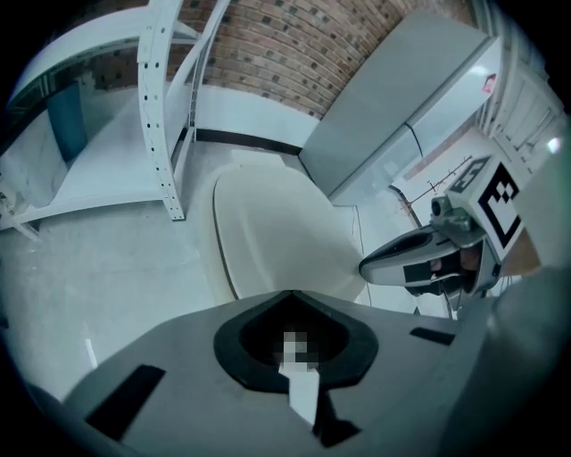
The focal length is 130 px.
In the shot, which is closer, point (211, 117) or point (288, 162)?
point (211, 117)

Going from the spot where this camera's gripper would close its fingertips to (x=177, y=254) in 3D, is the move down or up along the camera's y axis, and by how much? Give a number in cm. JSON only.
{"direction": "down", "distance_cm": 5.0}

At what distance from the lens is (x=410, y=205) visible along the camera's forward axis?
2.274m

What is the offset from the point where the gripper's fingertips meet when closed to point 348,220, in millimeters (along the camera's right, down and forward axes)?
(480, -100, 903)

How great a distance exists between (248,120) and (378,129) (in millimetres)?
786

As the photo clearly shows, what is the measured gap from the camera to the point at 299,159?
3.617 ft

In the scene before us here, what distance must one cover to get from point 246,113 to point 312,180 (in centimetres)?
66.7

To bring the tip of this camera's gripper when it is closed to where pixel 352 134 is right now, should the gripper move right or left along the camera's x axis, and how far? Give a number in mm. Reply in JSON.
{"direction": "right", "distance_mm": 383}

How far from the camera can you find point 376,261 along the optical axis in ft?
0.435

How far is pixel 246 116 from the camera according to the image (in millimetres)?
710

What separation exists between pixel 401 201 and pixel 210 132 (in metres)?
3.065

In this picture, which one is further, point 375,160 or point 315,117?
point 315,117

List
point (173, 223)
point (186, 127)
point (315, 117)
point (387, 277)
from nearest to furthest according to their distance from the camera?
point (387, 277)
point (173, 223)
point (186, 127)
point (315, 117)

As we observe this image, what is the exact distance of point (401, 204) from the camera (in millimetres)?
2015

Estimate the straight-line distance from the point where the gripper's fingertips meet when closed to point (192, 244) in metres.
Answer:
0.508

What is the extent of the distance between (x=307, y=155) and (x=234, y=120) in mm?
601

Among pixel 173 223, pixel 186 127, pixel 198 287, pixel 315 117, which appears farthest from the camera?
pixel 315 117

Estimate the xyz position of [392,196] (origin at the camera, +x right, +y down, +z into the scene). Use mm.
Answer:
(1779, -508, 1912)

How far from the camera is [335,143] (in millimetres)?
773

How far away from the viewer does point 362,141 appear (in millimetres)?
620

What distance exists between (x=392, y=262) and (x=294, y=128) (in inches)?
43.37

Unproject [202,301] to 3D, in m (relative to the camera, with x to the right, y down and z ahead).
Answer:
(-0.291, 0.256, 0.382)

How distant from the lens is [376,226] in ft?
3.860

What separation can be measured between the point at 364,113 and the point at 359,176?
37.4 cm

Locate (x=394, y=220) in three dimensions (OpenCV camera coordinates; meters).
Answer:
(1.399, -0.076, 1.474)

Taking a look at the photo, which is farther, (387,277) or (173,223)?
(173,223)

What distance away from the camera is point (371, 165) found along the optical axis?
24.19 inches
